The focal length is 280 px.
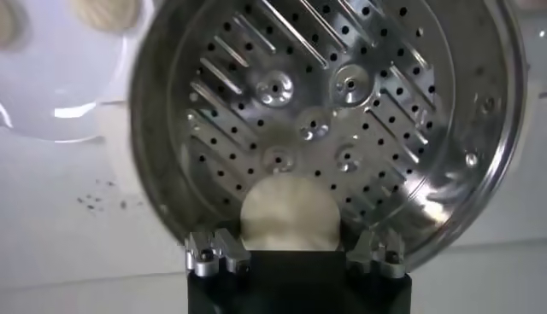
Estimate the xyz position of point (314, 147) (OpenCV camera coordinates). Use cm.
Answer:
(3.8, -1.1, 28.6)

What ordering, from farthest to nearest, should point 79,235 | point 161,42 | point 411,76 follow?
point 79,235
point 411,76
point 161,42

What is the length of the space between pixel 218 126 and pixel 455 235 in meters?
0.239

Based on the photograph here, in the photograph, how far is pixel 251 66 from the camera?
0.839 ft

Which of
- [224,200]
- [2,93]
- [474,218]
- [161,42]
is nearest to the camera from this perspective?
[161,42]

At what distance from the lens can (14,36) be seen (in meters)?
0.369

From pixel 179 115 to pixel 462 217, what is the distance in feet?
0.891

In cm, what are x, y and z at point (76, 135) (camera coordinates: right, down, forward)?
(-29.8, -3.4, 41.3)

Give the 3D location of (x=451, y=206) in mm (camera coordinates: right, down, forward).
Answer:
(160, 44, 254)

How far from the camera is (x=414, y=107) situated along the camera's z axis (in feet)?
0.913

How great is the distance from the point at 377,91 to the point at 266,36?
0.382ft

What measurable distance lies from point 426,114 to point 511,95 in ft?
0.245

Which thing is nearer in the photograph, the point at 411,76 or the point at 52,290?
the point at 411,76

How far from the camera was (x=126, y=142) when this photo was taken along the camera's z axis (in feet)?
0.739

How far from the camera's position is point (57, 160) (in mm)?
441

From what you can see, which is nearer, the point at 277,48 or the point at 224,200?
the point at 277,48

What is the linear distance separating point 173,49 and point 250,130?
0.325 ft

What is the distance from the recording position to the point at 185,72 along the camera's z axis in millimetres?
254

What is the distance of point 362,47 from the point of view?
0.834 ft

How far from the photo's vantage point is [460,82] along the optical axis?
0.829ft

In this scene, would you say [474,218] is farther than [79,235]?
No

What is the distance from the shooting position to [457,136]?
270mm

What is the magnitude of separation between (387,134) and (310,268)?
0.184m
